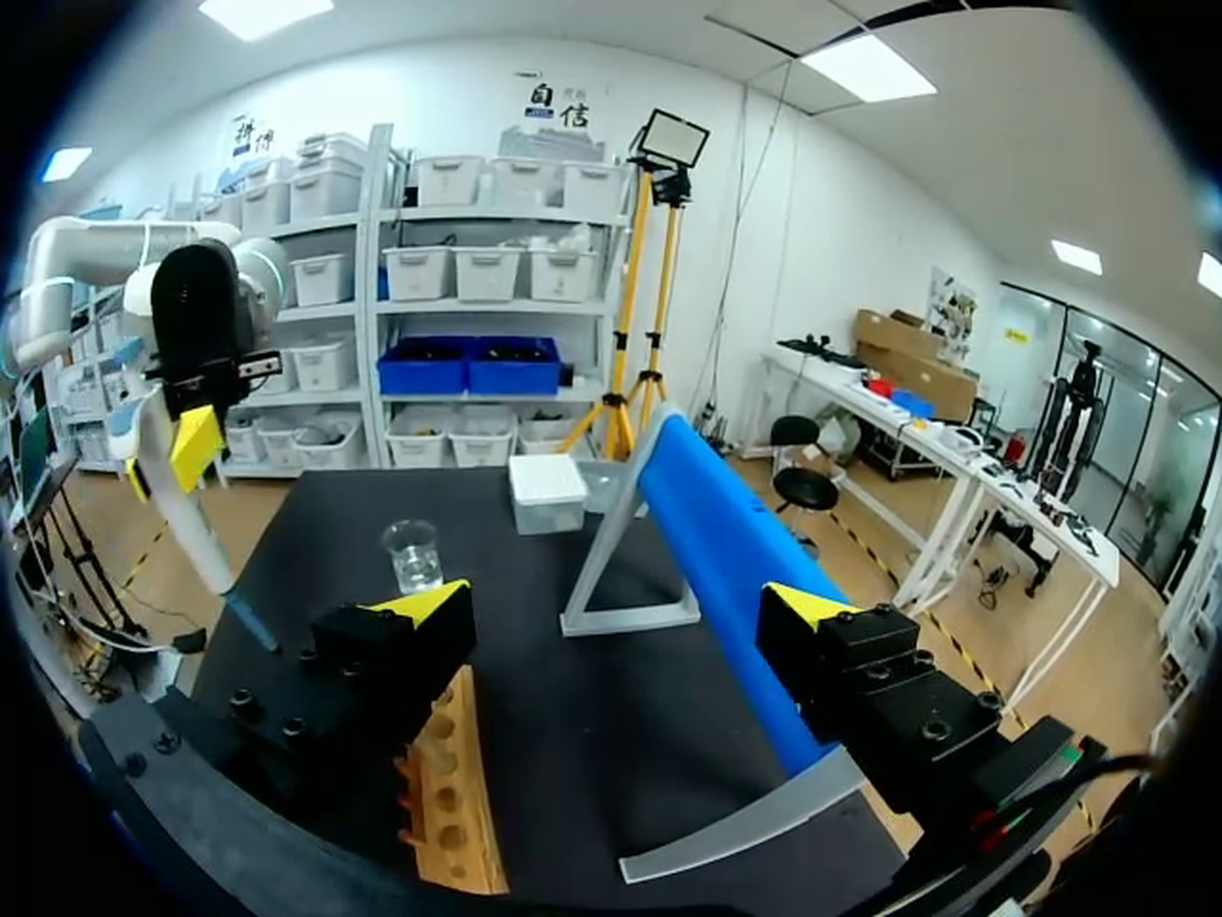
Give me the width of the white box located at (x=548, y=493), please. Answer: 108 millimetres
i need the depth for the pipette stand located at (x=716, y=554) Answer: 220 millimetres
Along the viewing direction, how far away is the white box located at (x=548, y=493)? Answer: 568 millimetres
